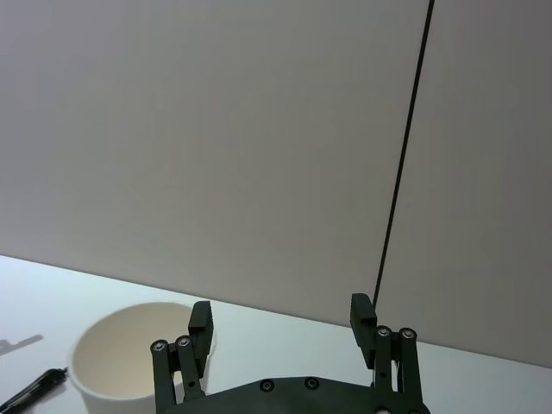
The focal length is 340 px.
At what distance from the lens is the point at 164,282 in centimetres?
46.4

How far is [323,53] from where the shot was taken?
1.039 feet

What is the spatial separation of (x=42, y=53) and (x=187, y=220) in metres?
0.26

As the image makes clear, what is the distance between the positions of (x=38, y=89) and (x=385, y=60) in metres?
0.40

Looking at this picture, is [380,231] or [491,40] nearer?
[491,40]

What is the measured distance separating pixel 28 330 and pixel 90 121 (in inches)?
9.96

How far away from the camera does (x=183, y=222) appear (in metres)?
0.42

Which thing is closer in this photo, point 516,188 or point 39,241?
point 516,188

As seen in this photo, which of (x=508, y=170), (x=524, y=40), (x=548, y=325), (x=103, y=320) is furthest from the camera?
(x=548, y=325)

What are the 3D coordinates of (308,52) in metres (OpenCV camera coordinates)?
(0.032, -0.147, 0.320)

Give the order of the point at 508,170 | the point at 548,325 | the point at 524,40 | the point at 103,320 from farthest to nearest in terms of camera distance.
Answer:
the point at 548,325 > the point at 508,170 > the point at 524,40 > the point at 103,320

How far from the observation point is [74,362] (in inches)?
7.92

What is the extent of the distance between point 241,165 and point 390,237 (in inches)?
7.05

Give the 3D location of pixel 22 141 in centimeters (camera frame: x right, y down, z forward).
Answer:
(-33.1, -8.6, 44.4)

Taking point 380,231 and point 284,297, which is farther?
point 284,297

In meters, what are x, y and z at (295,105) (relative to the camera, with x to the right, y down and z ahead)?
(0.021, -0.102, 0.340)

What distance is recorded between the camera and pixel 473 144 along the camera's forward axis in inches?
12.14

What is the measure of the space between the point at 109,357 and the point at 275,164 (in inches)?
9.13

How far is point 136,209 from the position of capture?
1.427ft

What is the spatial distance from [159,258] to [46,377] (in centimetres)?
17.8

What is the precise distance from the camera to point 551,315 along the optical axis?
34.4cm

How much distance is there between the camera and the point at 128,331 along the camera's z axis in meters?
0.25

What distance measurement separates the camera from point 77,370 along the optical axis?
7.86 inches
